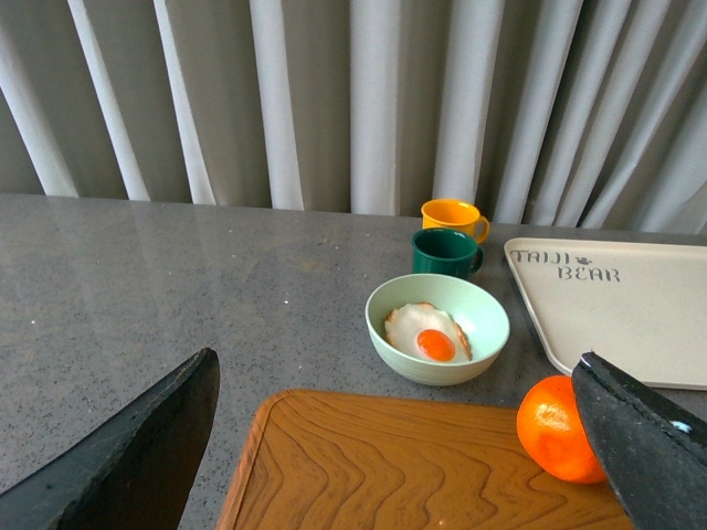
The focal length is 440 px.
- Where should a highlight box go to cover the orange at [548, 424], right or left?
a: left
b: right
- b
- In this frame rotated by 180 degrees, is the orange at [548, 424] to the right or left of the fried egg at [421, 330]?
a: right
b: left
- b
